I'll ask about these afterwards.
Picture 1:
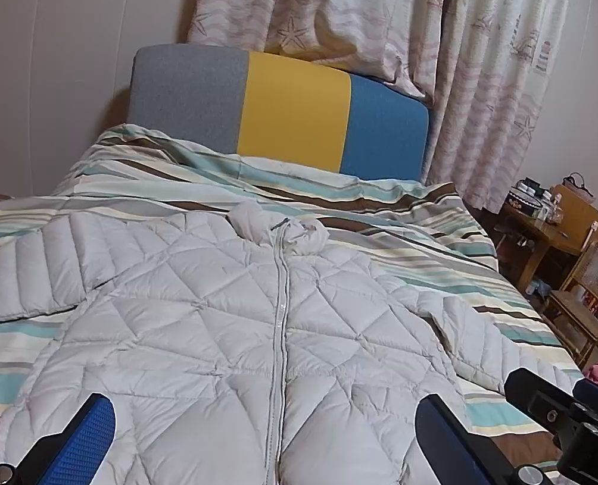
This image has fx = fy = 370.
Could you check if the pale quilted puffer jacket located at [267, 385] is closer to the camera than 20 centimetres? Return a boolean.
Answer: false
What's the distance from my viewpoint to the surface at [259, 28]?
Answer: 120 centimetres
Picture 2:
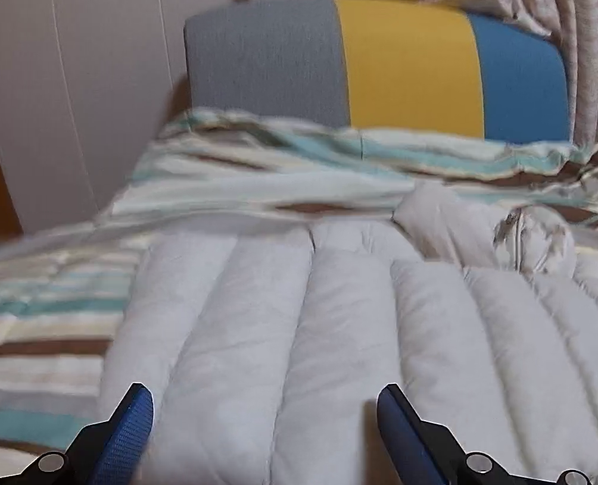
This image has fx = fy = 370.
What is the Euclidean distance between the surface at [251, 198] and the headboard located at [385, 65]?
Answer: 59 centimetres
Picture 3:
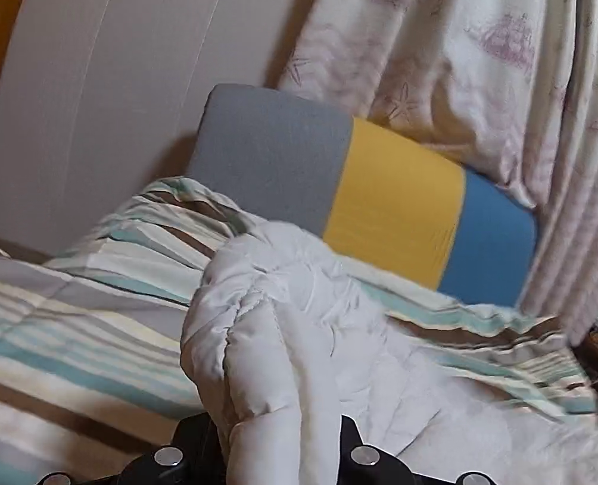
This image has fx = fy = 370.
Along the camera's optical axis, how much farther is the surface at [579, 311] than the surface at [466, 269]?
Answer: 21 centimetres
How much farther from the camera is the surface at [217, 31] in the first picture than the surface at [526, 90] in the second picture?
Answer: 34 centimetres
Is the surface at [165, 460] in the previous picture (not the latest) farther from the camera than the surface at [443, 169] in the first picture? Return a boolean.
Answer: false
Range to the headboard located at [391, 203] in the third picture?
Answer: 95 centimetres
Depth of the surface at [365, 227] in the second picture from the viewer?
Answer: 28 centimetres
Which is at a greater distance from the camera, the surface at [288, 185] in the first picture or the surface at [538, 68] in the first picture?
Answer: the surface at [538, 68] in the first picture
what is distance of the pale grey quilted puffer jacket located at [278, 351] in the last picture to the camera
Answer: 8 centimetres
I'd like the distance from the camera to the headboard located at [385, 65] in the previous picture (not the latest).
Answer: 81 centimetres
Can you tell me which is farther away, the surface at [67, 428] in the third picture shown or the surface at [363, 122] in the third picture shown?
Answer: the surface at [363, 122] in the third picture shown
